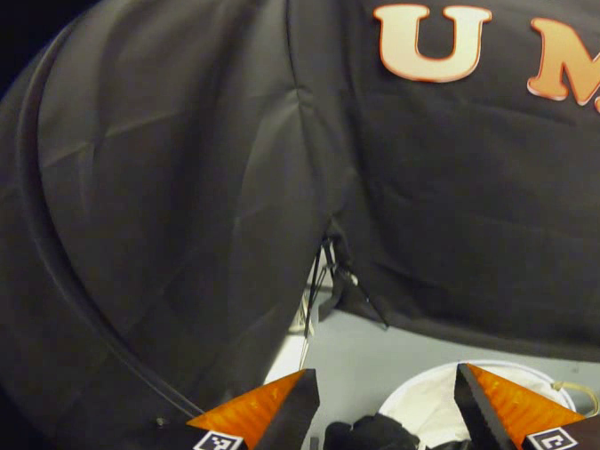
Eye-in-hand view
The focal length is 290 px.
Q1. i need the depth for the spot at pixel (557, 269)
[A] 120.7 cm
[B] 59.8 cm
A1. [B]

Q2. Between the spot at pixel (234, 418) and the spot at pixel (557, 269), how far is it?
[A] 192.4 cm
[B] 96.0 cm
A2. [B]

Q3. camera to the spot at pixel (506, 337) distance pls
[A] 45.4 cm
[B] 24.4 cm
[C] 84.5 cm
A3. [C]

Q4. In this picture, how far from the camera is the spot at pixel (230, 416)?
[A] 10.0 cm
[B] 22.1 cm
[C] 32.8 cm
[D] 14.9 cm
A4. [A]

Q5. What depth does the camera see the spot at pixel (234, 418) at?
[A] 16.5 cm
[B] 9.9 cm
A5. [B]

